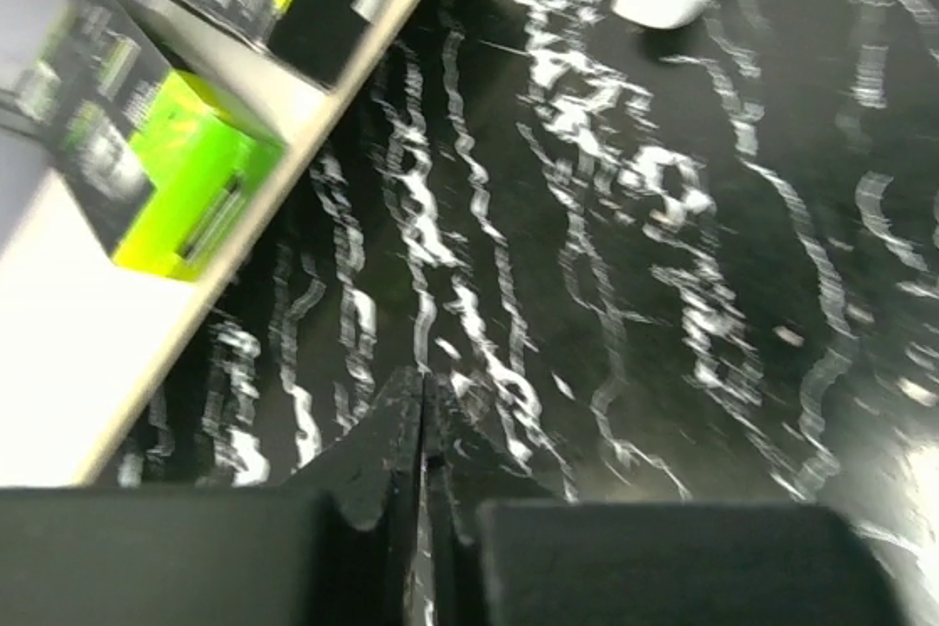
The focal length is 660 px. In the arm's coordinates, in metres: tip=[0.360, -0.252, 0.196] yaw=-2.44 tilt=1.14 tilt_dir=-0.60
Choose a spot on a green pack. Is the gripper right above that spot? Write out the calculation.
Green pack: at (159, 167)
Going straight down, the gripper lands at: (628, 416)
Offset right in the image ≈ -0.198 m
Offset up in the image ≈ 0.120 m
Image right, in the arm's axes = (cos(yaw), sin(yaw)) = (cos(-2.44), sin(-2.44)) = (-0.764, -0.645)
Image up, in the arm's axes = (-sin(yaw), cos(yaw)) = (0.645, -0.764)
Move = offset right * image right + offset up * image up = -0.198 * (-0.764, -0.645) + 0.120 * (0.645, -0.764) = (0.229, 0.036) m
New position = tip + move = (0.360, -0.252) + (0.229, 0.036) = (0.589, -0.216) m
Distance to move = sqrt(0.229^2 + 0.036^2) = 0.232 m
Lined up (within 0.02 m)? 0.232 >= 0.02, so no
